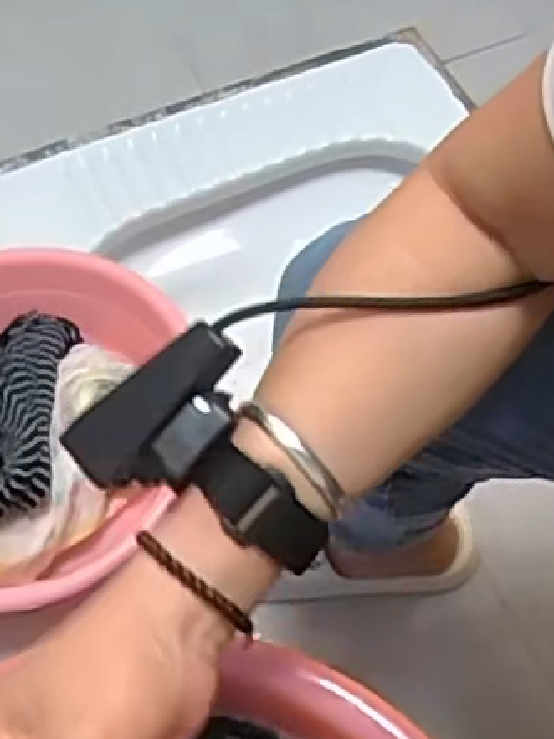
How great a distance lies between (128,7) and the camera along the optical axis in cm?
124.7

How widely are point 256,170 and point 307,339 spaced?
719 millimetres

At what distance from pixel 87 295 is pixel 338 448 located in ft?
1.801

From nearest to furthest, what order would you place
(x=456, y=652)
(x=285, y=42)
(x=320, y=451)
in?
(x=320, y=451), (x=456, y=652), (x=285, y=42)

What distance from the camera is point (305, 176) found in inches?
41.66

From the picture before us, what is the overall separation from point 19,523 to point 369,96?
59.7cm

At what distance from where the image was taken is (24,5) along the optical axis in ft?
3.799

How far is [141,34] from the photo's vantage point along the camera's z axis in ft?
4.208

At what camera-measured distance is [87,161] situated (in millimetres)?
1040

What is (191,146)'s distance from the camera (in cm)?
106.7

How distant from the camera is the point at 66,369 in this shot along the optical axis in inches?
32.99

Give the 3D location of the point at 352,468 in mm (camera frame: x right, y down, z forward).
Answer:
(29, 36, 380)

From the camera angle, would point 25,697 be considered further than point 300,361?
No

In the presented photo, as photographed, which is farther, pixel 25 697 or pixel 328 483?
pixel 328 483

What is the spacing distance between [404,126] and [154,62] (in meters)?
0.407

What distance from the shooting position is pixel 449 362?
383 mm

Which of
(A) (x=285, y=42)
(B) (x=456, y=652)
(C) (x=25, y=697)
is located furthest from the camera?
(A) (x=285, y=42)

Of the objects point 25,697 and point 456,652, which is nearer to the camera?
point 25,697

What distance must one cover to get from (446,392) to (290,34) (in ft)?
3.759

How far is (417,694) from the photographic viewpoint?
79.9 centimetres

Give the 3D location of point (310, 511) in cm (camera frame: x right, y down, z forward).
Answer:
(1.3, 5.2, 37.9)

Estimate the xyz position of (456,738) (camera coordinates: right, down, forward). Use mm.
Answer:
(138, 278, 791)

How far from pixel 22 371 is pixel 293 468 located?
506mm
